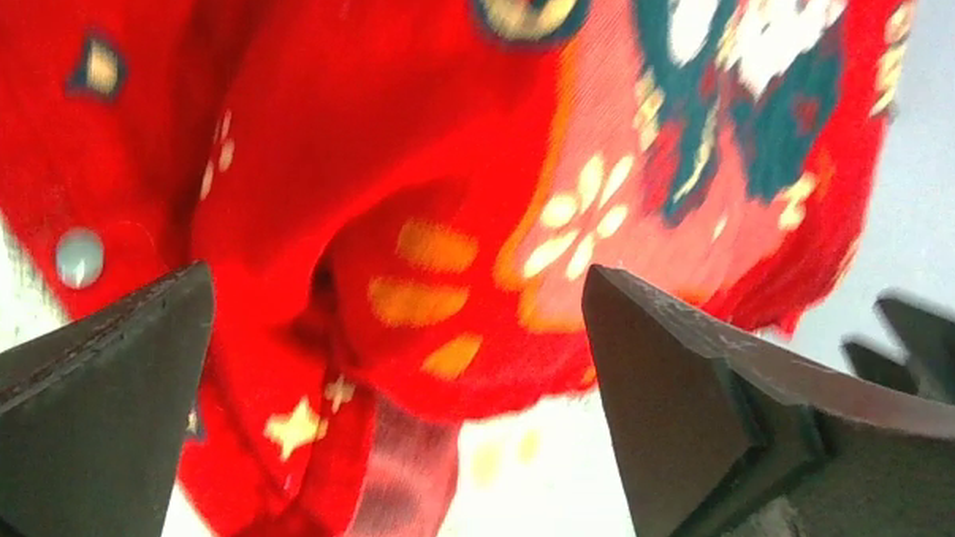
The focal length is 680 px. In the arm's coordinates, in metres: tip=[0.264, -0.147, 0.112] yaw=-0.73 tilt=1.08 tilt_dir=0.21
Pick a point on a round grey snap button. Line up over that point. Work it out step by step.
Round grey snap button: at (78, 244)
Going straight down, the gripper lands at: (181, 239)
Offset right in the picture ≈ -0.029 m
Offset up in the picture ≈ 0.001 m
Picture right, in the arm's axes = (cos(yaw), sin(yaw)) = (cos(-0.73), sin(-0.73)) = (0.745, -0.667)
Picture up, in the arm's axes = (-sin(yaw), cos(yaw)) = (0.667, 0.745)
Move = offset right · picture right + offset up · picture up = -0.029 · (0.745, -0.667) + 0.001 · (0.667, 0.745) = (-0.021, 0.020) m
Goal = tip + move = (0.264, -0.147) + (-0.021, 0.020) = (0.243, -0.127) m
Length of the move = √((-0.021)² + 0.020²) = 0.029 m
Lined up to begin with (within 0.02 m)? 0.029 ≥ 0.02, so no
